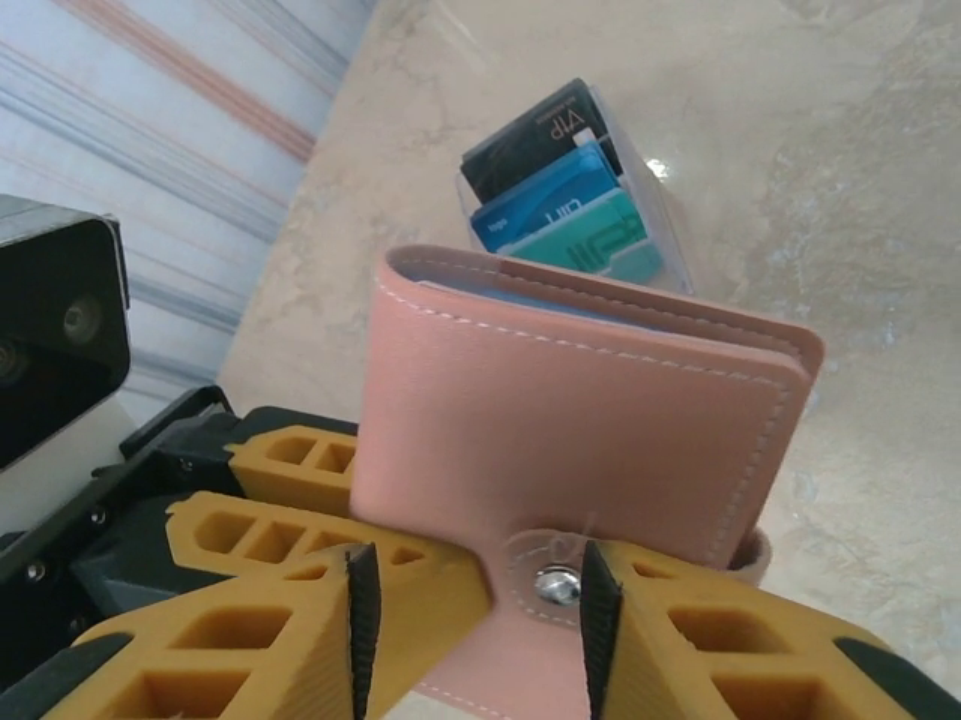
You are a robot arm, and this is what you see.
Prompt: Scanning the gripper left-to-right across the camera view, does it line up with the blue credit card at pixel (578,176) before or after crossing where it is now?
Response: After.

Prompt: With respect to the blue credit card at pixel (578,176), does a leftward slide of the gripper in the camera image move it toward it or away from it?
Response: Away from it.

